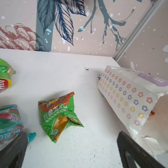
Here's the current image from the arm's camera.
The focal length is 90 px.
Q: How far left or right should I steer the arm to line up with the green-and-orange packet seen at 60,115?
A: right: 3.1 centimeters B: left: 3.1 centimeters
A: B: left: 3.1 centimeters
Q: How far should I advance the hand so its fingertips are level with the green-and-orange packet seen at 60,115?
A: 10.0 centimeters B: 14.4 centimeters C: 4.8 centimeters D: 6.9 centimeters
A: B: 14.4 centimeters
